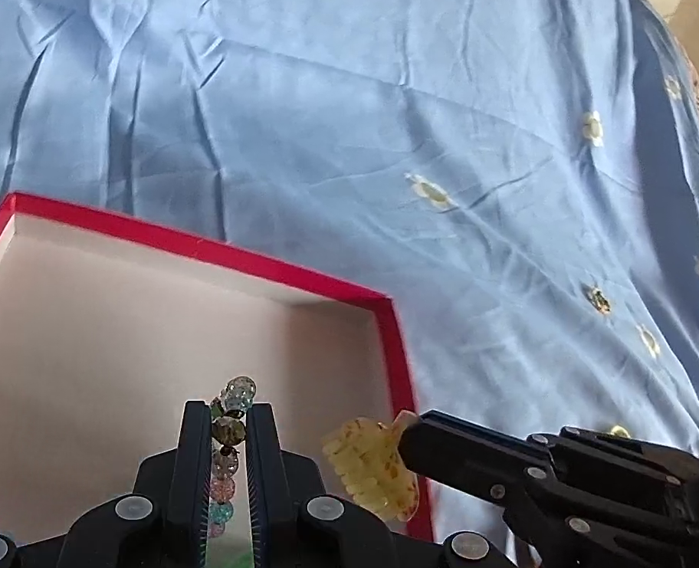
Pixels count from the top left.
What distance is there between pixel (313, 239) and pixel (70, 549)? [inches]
9.6

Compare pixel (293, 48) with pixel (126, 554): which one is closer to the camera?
pixel (126, 554)

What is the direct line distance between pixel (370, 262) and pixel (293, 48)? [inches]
8.1

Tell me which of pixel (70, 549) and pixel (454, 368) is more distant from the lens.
pixel (454, 368)

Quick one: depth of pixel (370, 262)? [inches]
11.8

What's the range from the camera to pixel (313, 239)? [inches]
11.4

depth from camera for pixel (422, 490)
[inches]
7.8

